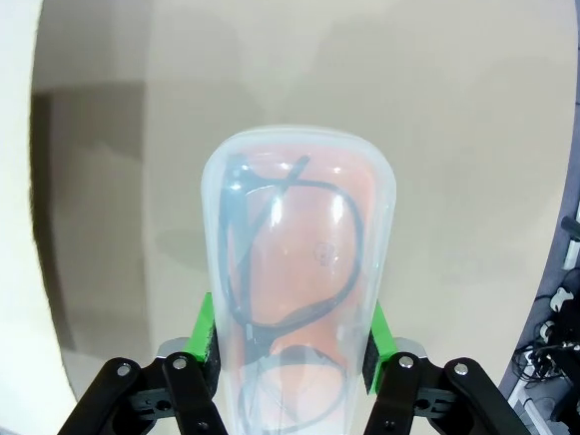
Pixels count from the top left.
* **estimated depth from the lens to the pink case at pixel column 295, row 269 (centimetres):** 12
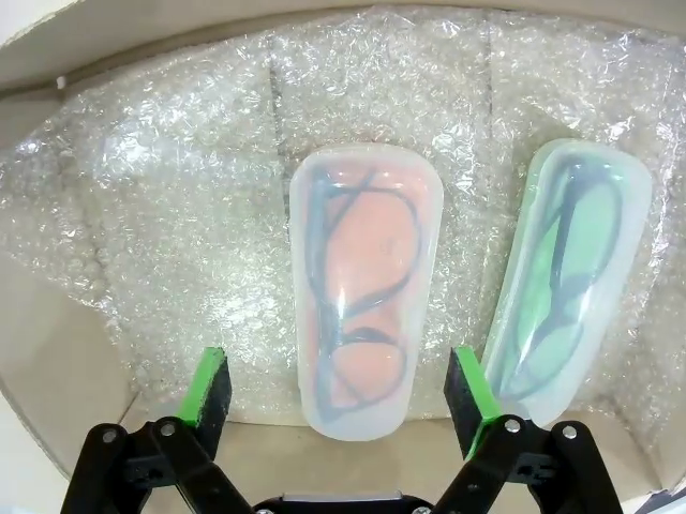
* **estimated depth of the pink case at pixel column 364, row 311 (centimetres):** 18
